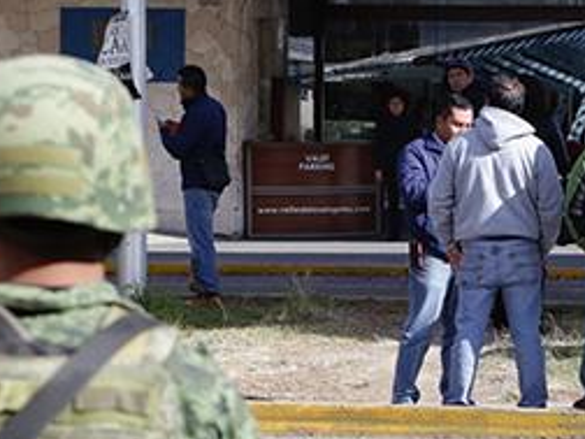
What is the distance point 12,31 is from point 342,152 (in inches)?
162

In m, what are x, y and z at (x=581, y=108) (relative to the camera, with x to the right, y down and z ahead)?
(3.58, -1.38, 26.91)

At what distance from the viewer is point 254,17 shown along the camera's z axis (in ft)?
85.2

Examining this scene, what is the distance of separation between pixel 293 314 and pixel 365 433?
4.40m

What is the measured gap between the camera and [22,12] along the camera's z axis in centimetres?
2570

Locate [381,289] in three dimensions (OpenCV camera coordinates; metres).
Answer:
(0.75, 0.59, 18.40)

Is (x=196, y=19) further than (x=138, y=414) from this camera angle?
Yes

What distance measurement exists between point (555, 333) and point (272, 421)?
393cm

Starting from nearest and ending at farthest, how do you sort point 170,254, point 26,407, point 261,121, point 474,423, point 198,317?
1. point 26,407
2. point 474,423
3. point 198,317
4. point 170,254
5. point 261,121

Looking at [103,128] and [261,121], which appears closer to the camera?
[103,128]

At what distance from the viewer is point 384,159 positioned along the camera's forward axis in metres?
24.8

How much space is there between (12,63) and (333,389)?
10.3m

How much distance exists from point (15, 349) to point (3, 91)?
324 millimetres

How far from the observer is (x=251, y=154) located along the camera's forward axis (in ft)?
84.9

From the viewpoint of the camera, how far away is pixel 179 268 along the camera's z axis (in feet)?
66.0

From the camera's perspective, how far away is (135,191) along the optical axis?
9.22 feet

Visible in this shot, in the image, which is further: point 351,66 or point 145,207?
point 351,66

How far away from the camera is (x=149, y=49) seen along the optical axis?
25227 millimetres

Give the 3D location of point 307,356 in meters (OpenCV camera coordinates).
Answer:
(0.10, 0.89, 14.26)

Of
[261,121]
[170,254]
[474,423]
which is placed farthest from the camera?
[261,121]

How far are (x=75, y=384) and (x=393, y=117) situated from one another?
844 inches

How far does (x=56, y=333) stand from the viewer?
2770mm

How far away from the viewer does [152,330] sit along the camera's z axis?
2.79 metres
